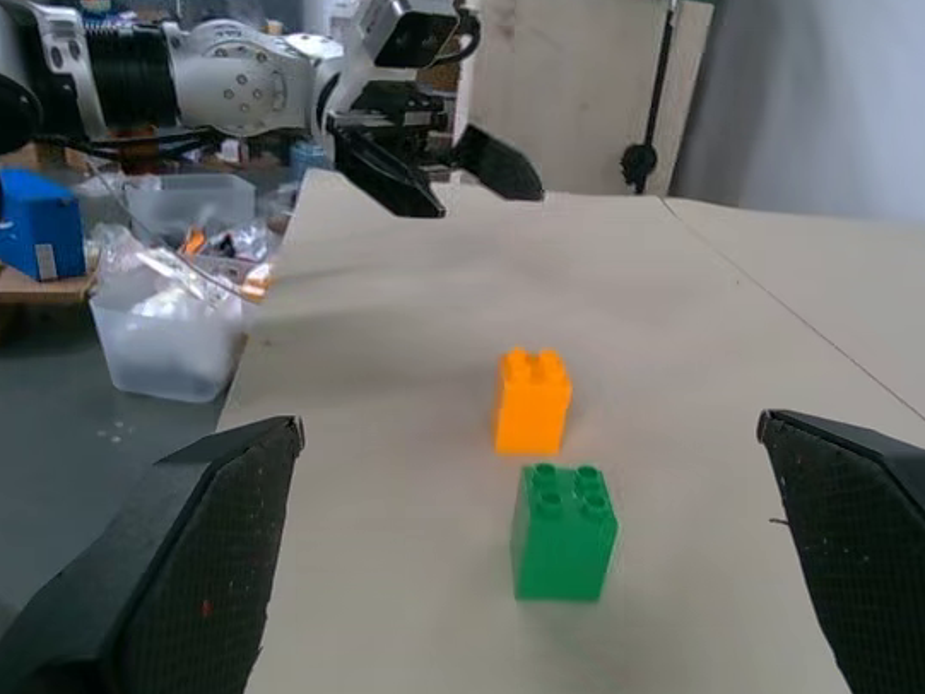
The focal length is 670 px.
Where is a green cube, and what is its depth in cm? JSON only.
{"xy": [566, 525], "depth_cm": 22.6}
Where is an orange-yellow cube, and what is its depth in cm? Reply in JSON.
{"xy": [536, 385], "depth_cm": 30.2}
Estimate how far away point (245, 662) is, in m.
0.080
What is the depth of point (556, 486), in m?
0.240
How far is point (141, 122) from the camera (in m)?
0.357
